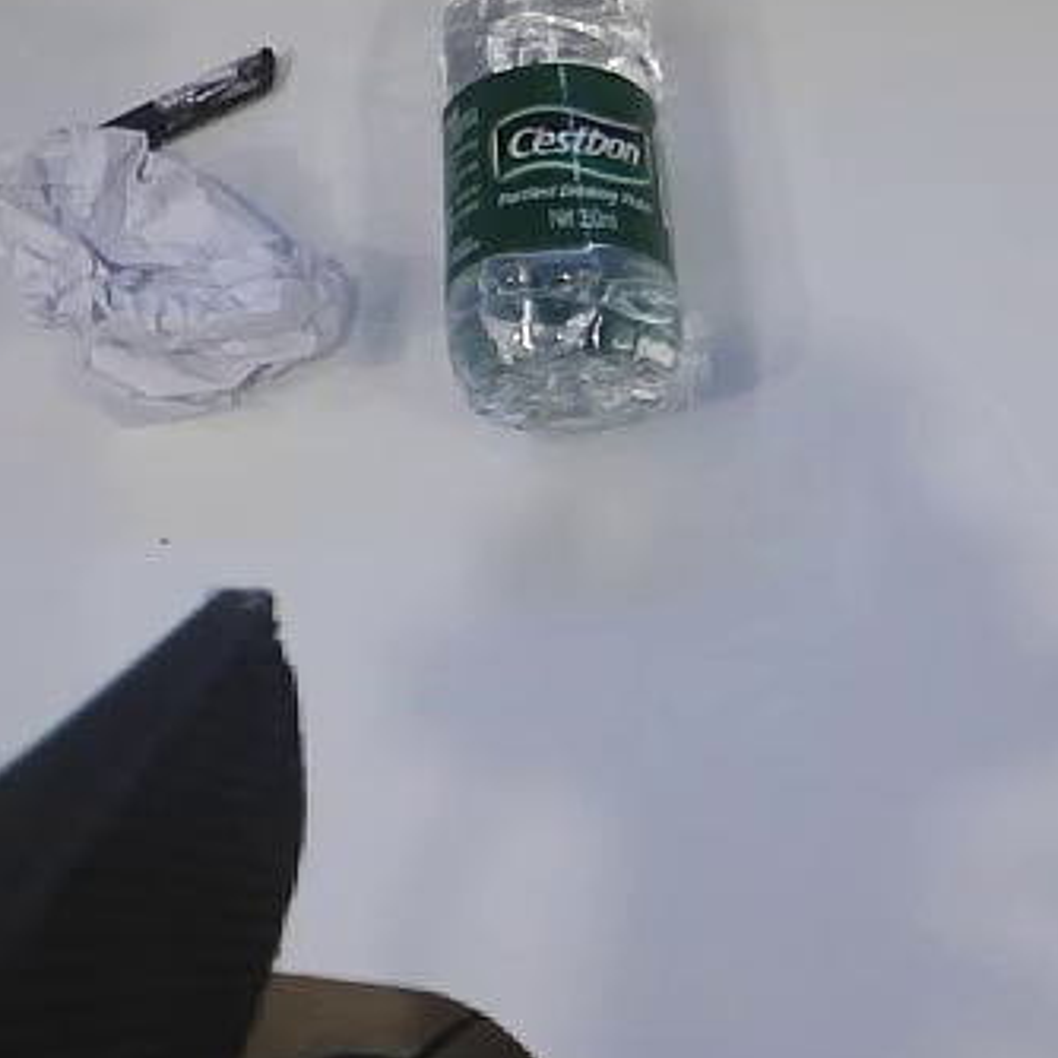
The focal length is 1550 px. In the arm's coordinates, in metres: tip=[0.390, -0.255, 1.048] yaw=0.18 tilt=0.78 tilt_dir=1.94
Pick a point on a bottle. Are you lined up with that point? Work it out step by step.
Bottle: pixel (565, 305)
Where the gripper would land, going straight down: (880, 768)
Gap right in the image: about -0.069 m
Gap up in the image: about 0.107 m
Image right, in the arm's axes = (cos(yaw), sin(yaw)) = (cos(0.18), sin(0.18)) = (0.984, 0.179)
Image up, in the arm's axes = (-sin(yaw), cos(yaw)) = (-0.179, 0.984)
Move = gap right * image right + gap up * image up = -0.069 * (0.984, 0.179) + 0.107 * (-0.179, 0.984) = (-0.087, 0.093) m
New position = tip + move = (0.390, -0.255) + (-0.087, 0.093) = (0.303, -0.162) m
Distance to move = sqrt((-0.087)^2 + 0.093^2) = 0.127 m
Lined up (within 0.02 m)? 0.127 >= 0.02, so no
